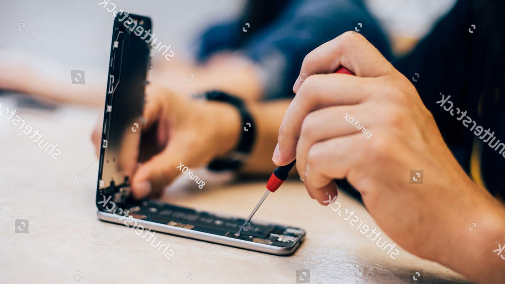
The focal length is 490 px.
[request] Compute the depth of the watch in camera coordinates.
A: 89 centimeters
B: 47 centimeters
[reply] B
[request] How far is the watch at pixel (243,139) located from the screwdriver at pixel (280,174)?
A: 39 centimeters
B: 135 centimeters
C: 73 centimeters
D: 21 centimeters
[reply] D
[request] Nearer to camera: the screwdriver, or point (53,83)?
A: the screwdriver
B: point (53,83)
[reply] A
